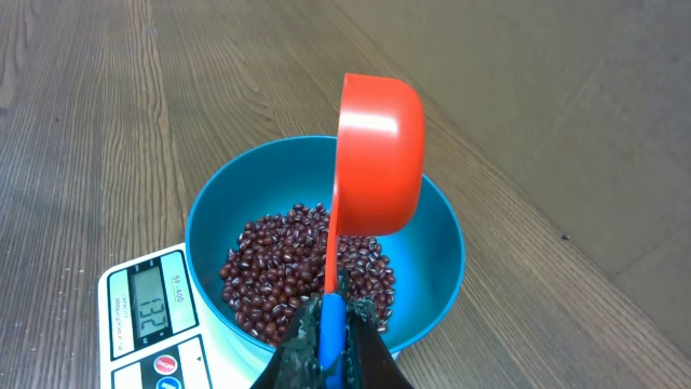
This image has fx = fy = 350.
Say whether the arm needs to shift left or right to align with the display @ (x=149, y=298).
Left, that's it.
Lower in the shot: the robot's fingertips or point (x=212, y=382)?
In the shot, point (x=212, y=382) appears lower than the robot's fingertips.
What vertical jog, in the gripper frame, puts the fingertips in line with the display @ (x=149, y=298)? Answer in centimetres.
The TCP, moving up or down in the tool frame to center on the display @ (x=149, y=298), needs to go 10.5 centimetres down.
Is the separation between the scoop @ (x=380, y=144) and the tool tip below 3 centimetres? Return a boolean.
False
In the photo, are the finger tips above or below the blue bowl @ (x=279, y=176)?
The finger tips appear below the blue bowl @ (x=279, y=176) in the photo.
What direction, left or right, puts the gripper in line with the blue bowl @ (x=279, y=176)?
Left.
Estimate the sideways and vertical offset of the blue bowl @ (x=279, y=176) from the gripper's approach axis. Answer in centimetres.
The gripper should go 5.2 centimetres to the left and 3.3 centimetres down.
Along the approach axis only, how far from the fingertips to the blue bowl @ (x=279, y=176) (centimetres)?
18.7 centimetres ahead.
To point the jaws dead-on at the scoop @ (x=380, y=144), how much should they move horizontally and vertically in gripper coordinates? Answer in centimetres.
The sideways and vertical offset from the gripper's axis to the scoop @ (x=380, y=144) is 1.2 centimetres to the right and 3.9 centimetres up.
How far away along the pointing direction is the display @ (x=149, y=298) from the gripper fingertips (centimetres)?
Estimated 12.7 centimetres.
